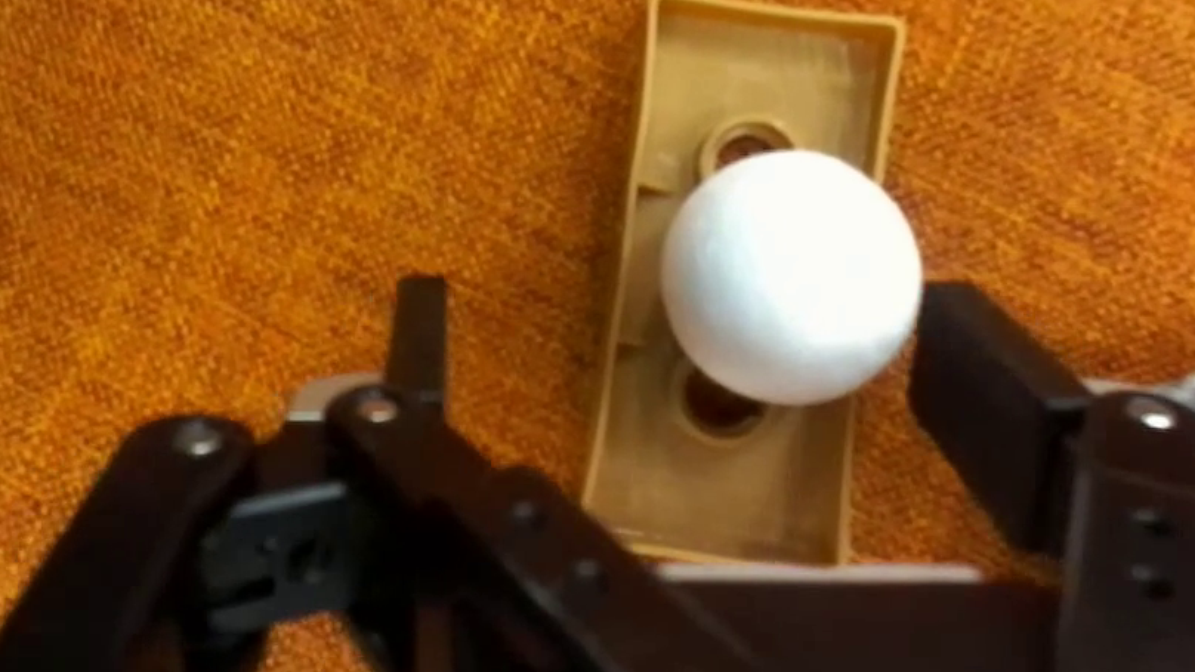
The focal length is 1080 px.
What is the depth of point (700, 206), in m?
0.160
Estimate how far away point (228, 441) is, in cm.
11.2
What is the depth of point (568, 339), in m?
0.186
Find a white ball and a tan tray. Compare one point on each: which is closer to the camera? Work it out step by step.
White ball: at (790, 279), depth ≈ 15.0 cm
Tan tray: at (766, 61), depth ≈ 18.6 cm
Comparison: 15.0 < 18.6
Answer: white ball
